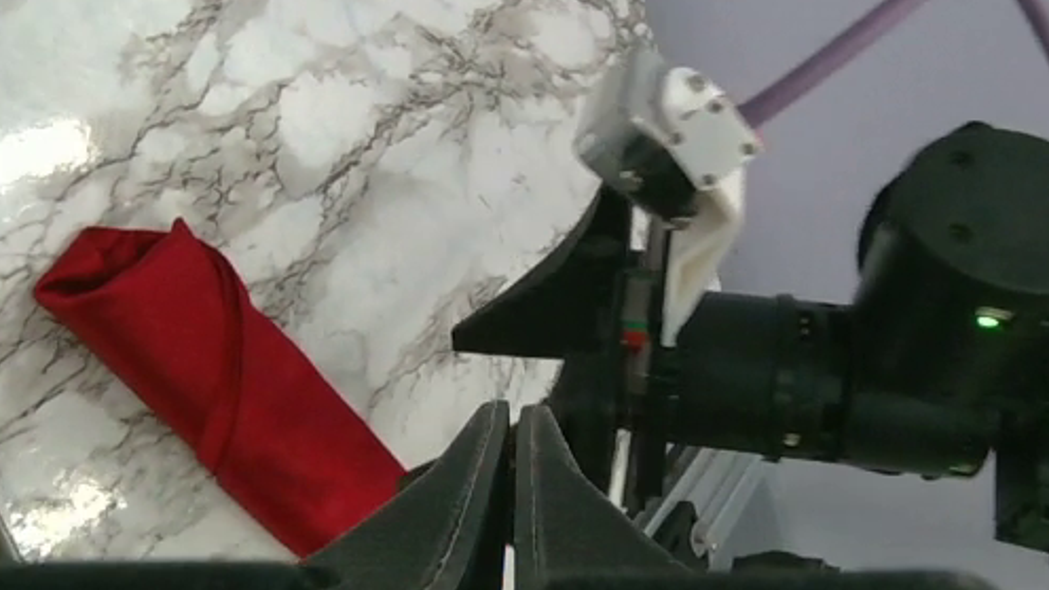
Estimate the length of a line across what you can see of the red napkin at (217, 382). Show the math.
Real size ≈ 5.5 cm
Opposite edges: (172, 427), (274, 326)
Apparent size = √((274 − 172)² + (427 − 326)²) = 144 px
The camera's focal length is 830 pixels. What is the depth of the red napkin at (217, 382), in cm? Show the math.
Depth = focal length × real size ÷ apparent size = 830 × 5.5 ÷ 144 = 31.7 cm
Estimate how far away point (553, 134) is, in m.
0.57
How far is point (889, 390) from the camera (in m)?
0.26
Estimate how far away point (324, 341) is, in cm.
39.8
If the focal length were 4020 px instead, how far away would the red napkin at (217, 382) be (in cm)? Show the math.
Depth = focal length × real size ÷ apparent size = 4020 × 5.5 ÷ 144 = 153.5 cm
